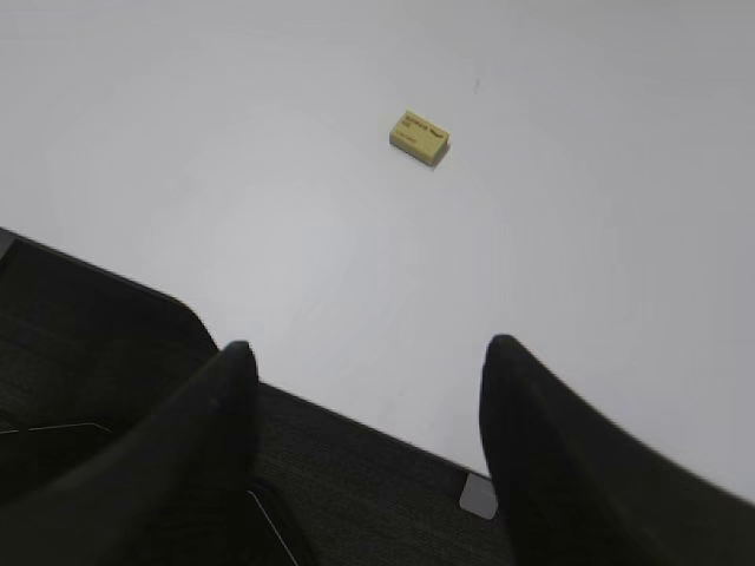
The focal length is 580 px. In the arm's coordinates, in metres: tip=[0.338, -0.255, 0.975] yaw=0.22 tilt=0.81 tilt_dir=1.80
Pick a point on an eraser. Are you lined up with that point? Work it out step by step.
Eraser: at (422, 140)
Where the gripper would land if lowered vertically: (371, 479)
Offset right in the image: about 0.032 m
Offset up in the image: about 0.180 m
Image right, in the arm's axes = (cos(yaw), sin(yaw)) = (cos(0.22), sin(0.22)) = (0.976, 0.218)
Image up, in the arm's axes = (-sin(yaw), cos(yaw)) = (-0.218, 0.976)
Move = offset right * image right + offset up * image up = 0.032 * (0.976, 0.218) + 0.180 * (-0.218, 0.976) = (-0.008, 0.183) m
Goal = tip + move = (0.338, -0.255) + (-0.008, 0.183) = (0.330, -0.072) m
Length of the move = sqrt((-0.008)^2 + 0.183^2) = 0.183 m
Lined up (within 0.02 m)? 0.183 >= 0.02, so no
